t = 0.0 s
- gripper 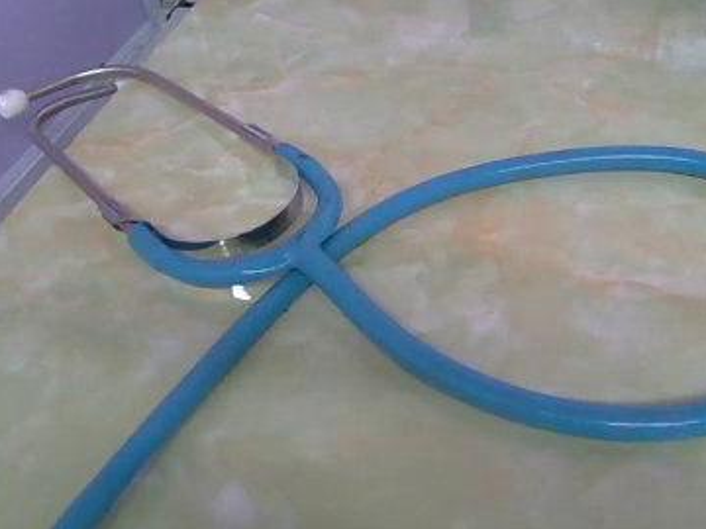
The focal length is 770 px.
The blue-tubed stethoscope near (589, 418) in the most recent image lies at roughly 185 mm from the camera.
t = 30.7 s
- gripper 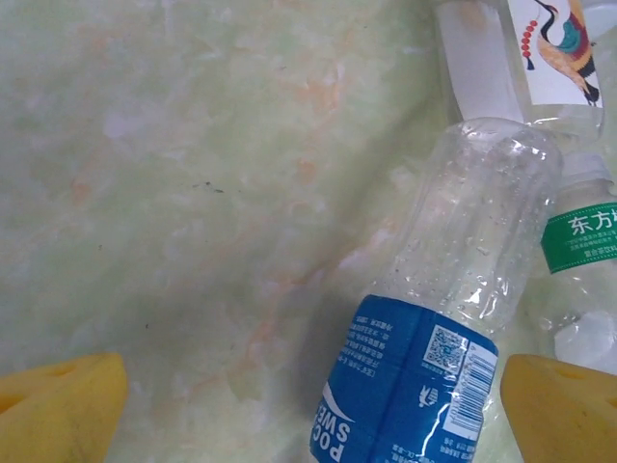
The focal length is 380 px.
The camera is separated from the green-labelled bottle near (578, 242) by 185 mm.
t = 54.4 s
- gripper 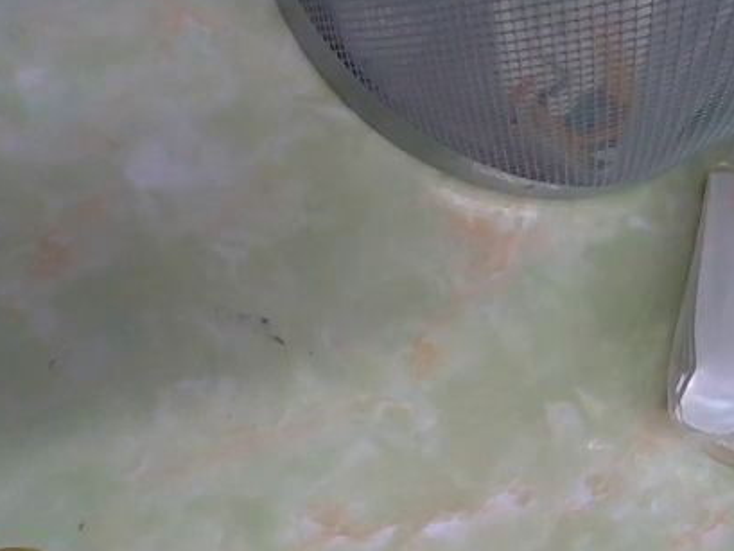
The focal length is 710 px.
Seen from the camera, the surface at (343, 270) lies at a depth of 240 mm.
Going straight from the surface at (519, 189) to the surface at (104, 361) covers 155 mm.
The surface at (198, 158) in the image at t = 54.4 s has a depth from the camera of 237 mm.
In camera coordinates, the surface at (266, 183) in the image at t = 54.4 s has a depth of 241 mm.
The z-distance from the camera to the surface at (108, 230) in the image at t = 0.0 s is 275 mm.
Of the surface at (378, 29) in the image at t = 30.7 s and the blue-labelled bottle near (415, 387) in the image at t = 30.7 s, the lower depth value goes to the blue-labelled bottle near (415, 387) in the image at t = 30.7 s.
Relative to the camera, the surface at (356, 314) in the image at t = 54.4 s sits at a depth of 237 mm.
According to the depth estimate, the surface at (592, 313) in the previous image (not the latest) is 212 mm from the camera.
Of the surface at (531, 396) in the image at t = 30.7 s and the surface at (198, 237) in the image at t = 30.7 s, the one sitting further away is the surface at (198, 237) in the image at t = 30.7 s.
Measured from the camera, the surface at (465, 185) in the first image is 263 mm away.
